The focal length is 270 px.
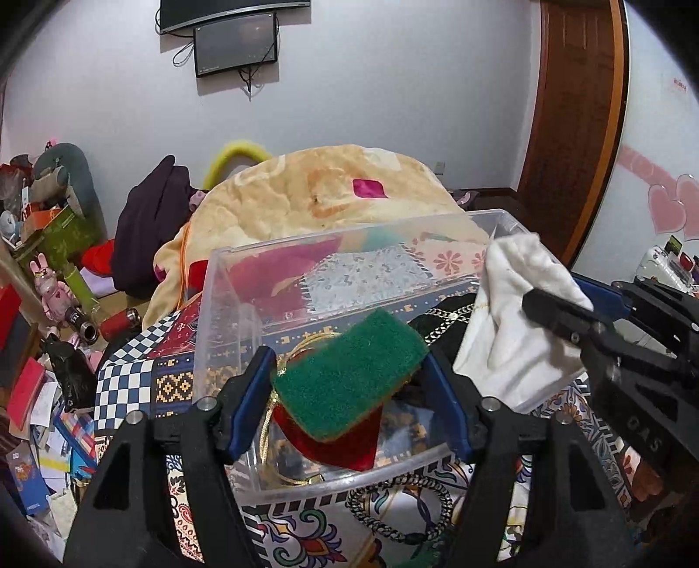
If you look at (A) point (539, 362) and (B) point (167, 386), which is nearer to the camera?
(A) point (539, 362)

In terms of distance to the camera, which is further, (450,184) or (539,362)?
(450,184)

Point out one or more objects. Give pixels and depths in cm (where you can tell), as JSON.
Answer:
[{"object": "beige blanket", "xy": [332, 192], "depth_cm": 63.0}, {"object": "red cloth", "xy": [345, 441]}, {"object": "green scouring sponge", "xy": [350, 371], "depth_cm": 10.1}, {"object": "white cloth", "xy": [515, 314], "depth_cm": 12.5}, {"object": "patterned cover", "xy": [306, 532]}, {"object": "dark chain", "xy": [406, 507]}]

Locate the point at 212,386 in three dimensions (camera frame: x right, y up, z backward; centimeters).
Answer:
(-6.7, -5.1, -11.1)

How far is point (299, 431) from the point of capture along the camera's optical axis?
0.140 m

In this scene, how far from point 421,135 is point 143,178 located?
1.677 meters

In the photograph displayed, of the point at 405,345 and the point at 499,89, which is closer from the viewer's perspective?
the point at 405,345

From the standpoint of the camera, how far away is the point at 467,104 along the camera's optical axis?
139.0 centimetres

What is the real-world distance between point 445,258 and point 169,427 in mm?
238

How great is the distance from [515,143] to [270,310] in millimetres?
2391

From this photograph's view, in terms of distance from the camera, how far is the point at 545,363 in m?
0.102

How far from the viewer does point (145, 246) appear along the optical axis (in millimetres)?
532

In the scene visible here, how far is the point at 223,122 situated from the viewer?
1.075 m

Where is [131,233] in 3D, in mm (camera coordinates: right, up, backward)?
(-584, 131, -534)

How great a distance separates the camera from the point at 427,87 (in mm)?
1258

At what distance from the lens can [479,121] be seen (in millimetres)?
1503

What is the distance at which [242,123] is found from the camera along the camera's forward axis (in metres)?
1.120

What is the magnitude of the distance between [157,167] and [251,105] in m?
0.675
